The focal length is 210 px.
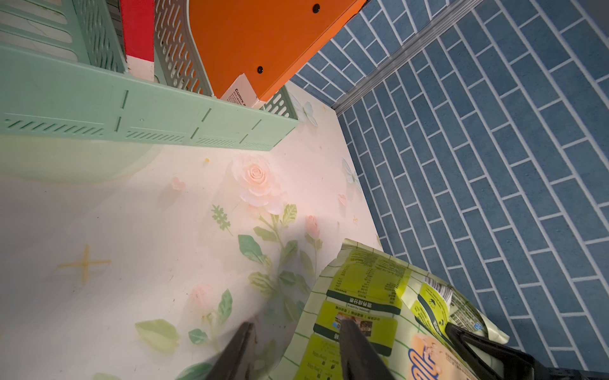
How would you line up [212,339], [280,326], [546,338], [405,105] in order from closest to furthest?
[212,339] < [280,326] < [546,338] < [405,105]

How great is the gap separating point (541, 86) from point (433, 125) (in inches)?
8.21

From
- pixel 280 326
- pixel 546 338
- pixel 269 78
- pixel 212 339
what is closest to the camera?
pixel 212 339

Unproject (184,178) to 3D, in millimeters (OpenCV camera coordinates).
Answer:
(-149, -31, 281)

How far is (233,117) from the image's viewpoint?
0.283 meters

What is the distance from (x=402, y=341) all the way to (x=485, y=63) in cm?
68.2

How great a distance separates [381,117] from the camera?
2.330ft

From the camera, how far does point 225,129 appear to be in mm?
300

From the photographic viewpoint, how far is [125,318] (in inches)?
7.69

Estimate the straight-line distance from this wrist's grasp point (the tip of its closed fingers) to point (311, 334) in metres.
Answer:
0.142

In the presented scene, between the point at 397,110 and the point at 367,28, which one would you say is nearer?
the point at 367,28

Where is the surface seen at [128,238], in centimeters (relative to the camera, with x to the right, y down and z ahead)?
(-17.3, 3.4, 21.7)

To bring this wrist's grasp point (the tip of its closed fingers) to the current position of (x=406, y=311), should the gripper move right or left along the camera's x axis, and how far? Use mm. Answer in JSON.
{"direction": "right", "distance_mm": 109}

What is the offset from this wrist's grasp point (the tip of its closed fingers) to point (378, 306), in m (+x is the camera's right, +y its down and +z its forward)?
(0.081, 0.048, 0.121)

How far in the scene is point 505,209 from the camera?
51.5cm

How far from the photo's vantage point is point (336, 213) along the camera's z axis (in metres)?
0.527

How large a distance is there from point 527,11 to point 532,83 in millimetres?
155

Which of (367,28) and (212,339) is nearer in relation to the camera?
(212,339)

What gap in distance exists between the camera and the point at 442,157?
59.9 cm

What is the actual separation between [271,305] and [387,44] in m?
0.723

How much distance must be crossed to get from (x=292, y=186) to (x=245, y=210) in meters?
0.134

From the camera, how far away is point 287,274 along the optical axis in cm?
34.8

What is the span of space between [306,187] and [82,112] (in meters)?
0.356

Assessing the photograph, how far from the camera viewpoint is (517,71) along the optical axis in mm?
502

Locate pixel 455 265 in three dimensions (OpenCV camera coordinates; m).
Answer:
(0.432, 0.158, 0.581)

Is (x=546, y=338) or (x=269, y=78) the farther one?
(x=546, y=338)

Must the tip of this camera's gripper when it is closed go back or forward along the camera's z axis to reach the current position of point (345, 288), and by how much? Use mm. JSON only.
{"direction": "forward", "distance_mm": 147}
